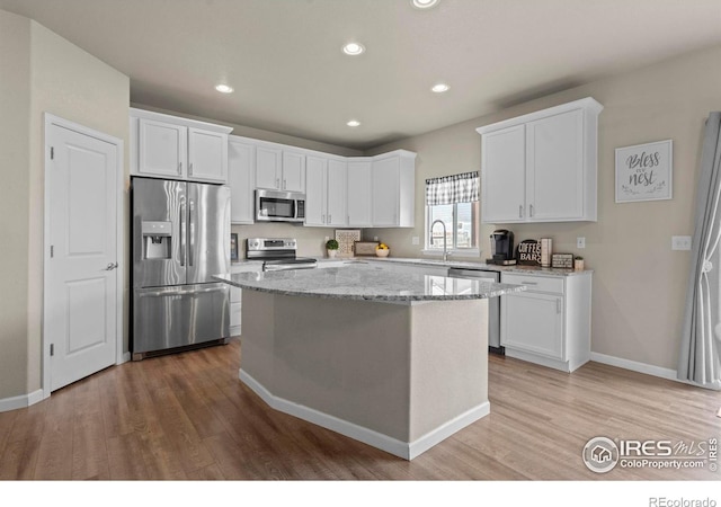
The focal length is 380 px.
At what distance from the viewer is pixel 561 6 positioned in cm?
243

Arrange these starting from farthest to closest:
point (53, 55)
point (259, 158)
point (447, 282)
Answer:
point (259, 158) > point (53, 55) > point (447, 282)

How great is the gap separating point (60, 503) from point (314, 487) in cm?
108

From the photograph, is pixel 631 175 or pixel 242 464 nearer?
pixel 242 464

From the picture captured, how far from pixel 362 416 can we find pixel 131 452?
1236 millimetres

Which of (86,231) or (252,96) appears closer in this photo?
(86,231)

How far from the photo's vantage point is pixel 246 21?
8.63ft

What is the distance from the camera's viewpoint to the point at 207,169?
410 cm

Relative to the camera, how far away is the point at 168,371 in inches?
129

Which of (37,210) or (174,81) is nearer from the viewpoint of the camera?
(37,210)

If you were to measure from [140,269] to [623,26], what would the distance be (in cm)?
438

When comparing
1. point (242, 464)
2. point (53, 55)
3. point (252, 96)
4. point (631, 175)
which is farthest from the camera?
point (252, 96)

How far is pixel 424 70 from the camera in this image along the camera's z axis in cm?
336

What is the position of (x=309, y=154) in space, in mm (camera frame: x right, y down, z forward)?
(-718, -1380, 5273)

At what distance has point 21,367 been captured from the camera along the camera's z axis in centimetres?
261

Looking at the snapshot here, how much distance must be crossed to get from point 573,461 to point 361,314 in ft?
4.31

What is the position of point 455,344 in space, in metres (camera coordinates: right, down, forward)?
(0.56, 0.53, 2.22)

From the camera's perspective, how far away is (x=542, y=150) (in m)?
3.65

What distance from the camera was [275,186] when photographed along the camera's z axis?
4.93 metres

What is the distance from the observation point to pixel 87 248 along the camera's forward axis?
10.2ft

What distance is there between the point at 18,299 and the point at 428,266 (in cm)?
365

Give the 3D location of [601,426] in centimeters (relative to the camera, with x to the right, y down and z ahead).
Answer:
(147, 105, 229)

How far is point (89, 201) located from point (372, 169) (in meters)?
3.58
